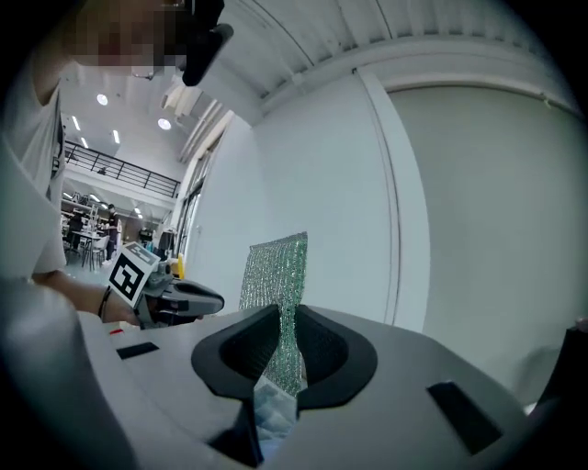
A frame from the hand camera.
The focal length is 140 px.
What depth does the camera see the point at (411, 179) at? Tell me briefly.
About 389 millimetres from the camera.

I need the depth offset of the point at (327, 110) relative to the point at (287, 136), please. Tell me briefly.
Roughly -167 millimetres.

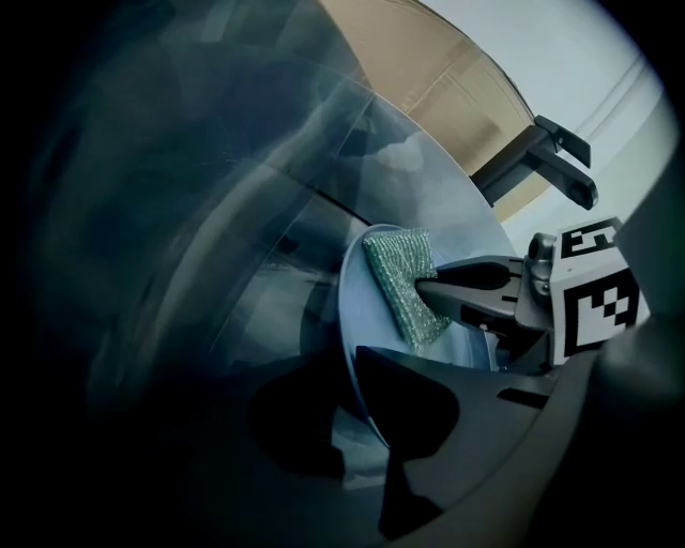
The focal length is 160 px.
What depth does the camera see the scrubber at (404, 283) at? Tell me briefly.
About 158 millimetres from the camera.

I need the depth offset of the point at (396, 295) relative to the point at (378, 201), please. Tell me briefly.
Roughly -42 millimetres.

